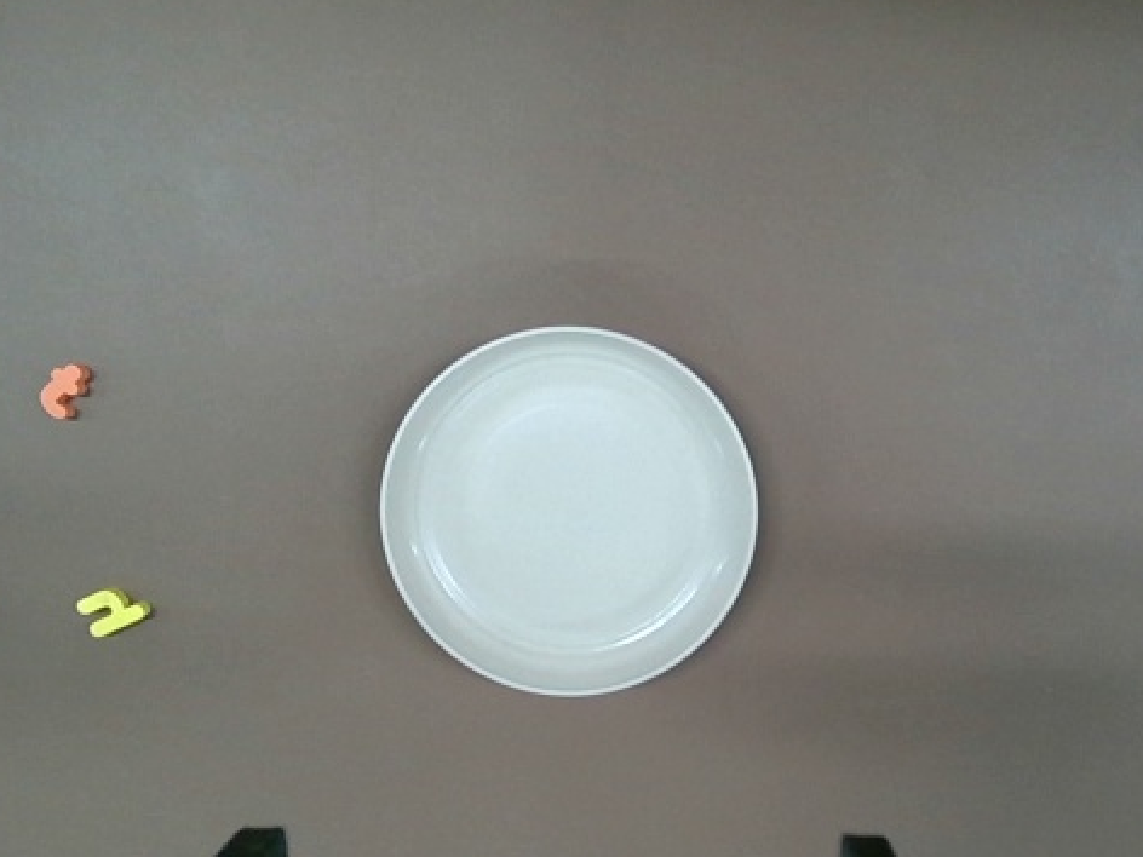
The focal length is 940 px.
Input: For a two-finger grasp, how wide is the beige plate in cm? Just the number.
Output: 20.0
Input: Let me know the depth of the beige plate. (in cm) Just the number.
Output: 51.0
